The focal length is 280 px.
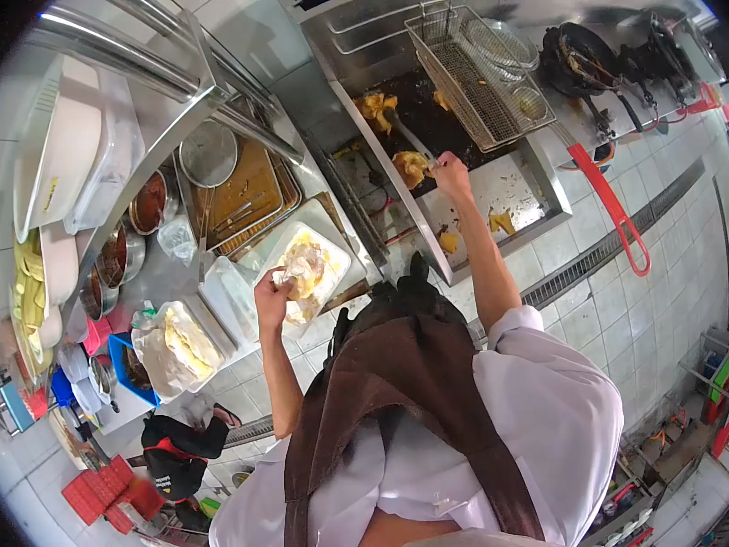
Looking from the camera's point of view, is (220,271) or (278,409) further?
(220,271)

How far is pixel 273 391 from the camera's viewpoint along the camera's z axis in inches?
18.21

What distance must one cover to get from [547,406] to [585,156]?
37.5cm

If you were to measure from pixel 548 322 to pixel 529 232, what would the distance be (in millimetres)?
1171

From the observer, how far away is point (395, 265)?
5.128 ft

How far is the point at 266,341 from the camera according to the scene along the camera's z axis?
1.587 feet

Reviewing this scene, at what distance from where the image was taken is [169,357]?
65.7cm

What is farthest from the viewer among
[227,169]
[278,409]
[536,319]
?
[227,169]

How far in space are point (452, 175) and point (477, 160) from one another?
0.28 metres

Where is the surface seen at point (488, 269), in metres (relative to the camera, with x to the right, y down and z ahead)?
(0.212, -0.008, 0.448)

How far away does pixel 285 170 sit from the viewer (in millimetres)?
661

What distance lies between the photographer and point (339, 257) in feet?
2.20

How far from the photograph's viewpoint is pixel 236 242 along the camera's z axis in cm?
70.0

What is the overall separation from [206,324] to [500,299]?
0.77 meters

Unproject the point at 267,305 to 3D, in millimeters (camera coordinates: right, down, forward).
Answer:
(-181, 58, 498)

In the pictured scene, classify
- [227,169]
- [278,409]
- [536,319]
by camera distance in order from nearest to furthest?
[536,319] < [278,409] < [227,169]

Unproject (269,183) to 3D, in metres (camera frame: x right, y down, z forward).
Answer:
(-0.236, -0.223, 0.645)

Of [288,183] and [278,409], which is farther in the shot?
[288,183]

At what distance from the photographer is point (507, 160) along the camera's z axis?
26.35 inches

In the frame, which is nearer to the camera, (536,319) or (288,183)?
(536,319)

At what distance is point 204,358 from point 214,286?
206 mm

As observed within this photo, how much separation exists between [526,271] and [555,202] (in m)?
1.02

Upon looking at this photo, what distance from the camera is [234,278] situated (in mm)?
705
